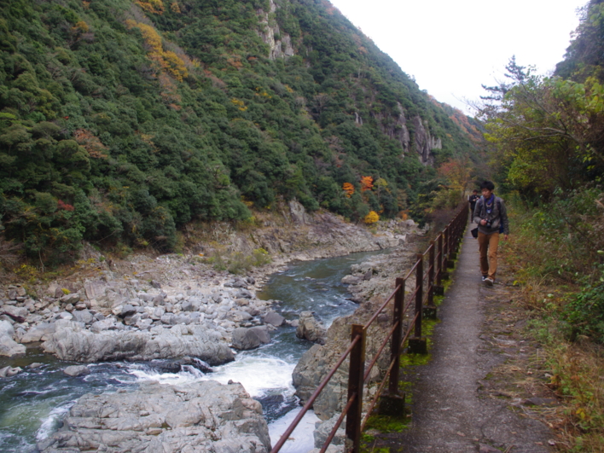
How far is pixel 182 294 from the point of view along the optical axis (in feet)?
53.7

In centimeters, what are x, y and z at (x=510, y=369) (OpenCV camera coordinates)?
(203, 140, 352)

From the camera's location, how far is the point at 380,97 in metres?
66.1

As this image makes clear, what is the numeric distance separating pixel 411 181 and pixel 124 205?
48509mm

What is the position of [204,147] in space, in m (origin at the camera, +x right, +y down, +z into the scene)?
(-8.27, -6.71, 29.95)

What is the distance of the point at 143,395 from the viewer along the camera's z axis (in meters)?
7.59

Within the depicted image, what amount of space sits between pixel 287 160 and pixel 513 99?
30769mm

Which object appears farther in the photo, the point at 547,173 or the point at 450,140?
the point at 450,140

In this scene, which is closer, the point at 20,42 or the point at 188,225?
the point at 20,42

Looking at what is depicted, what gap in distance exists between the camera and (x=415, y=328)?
410 cm

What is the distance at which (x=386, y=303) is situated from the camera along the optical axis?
2521 mm

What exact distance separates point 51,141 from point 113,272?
260 inches

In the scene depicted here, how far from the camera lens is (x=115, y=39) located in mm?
28143

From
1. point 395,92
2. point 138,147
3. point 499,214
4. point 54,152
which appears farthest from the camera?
point 395,92

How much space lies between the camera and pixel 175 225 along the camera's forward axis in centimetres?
2391

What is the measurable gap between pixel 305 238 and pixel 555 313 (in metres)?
30.3

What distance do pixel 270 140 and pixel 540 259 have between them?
35741 mm

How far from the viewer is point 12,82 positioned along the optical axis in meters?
16.1

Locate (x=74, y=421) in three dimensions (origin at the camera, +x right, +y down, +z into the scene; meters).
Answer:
(-4.31, 3.70, 6.65)

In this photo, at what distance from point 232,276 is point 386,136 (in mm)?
50544

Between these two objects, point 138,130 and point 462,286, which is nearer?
point 462,286

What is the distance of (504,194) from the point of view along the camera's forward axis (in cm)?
1936

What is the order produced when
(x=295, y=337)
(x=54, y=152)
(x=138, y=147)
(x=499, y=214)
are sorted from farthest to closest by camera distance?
(x=138, y=147) → (x=54, y=152) → (x=295, y=337) → (x=499, y=214)
